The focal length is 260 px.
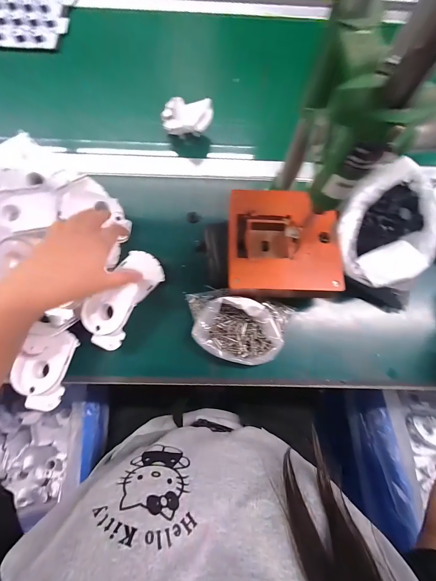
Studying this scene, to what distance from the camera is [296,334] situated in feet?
1.37

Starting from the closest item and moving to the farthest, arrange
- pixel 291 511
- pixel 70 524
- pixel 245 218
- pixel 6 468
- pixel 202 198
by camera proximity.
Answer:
1. pixel 70 524
2. pixel 291 511
3. pixel 245 218
4. pixel 202 198
5. pixel 6 468

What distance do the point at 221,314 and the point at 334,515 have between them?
0.808ft

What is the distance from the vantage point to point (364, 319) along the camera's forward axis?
411mm

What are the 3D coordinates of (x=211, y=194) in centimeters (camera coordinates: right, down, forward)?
(-1.1, -16.7, 44.8)

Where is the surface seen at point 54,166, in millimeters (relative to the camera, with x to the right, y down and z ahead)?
(-279, -212, 442)

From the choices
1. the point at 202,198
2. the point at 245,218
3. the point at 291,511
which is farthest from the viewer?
the point at 202,198

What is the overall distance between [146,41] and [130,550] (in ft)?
2.71

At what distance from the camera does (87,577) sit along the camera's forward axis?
0.17 m

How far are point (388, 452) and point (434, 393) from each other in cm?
21.2

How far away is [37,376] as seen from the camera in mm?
348

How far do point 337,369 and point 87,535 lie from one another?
338mm

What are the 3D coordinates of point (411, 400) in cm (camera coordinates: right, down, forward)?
(43.5, 24.7, 58.2)

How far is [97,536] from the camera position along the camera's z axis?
0.19 m

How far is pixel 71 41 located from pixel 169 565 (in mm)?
839

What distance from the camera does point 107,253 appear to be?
0.909 ft

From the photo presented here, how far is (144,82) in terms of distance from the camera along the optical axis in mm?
597

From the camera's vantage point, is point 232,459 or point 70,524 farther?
point 232,459

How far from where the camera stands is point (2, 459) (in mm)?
645

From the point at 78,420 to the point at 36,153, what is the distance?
474 mm

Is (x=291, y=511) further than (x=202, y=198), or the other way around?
(x=202, y=198)

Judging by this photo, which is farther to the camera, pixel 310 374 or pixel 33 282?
pixel 310 374

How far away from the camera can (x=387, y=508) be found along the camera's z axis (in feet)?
1.58
